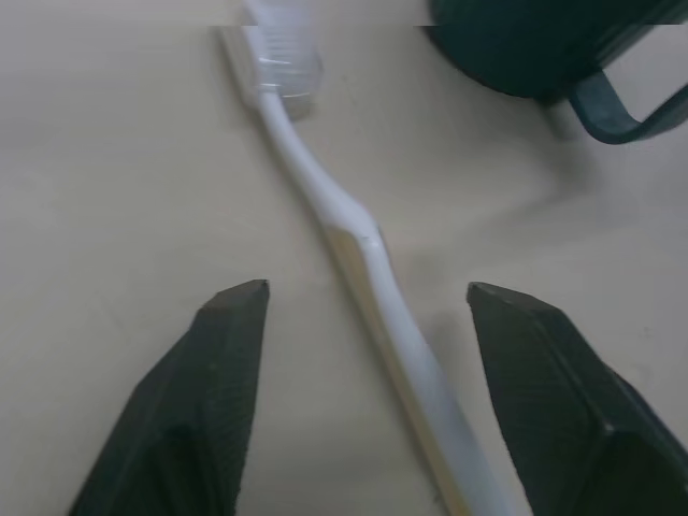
(1) Based on this photo, what's the distance between the handle @ (370,290) and the spot at (423,27)? A rough figure will do. Tell me briefly.
Solution: Just about 10 centimetres.
(2) Please give distance of the spot at (313,166) from the spot at (158,388). A rough figure will do. Tell me briefly.
Solution: I'd say 7 centimetres.
(3) At what distance from the camera does the spot at (313,166) appear? A rough figure will do. Tell me briefly.
Solution: Close to 12 centimetres.
(4) Let me know the depth of the handle @ (370,290). A rough figure will do. Tell me briefly.
Solution: It's roughly 11 centimetres from the lens.
(5) distance camera the spot at (538,239)
A rough figure will do. Tell me briefly.
Solution: Somewhere near 13 centimetres.
(6) Is the spot at (423,27) nearer than 10 centimetres to the camera or not? Write 1 for yes and 0 for no.
Solution: 0
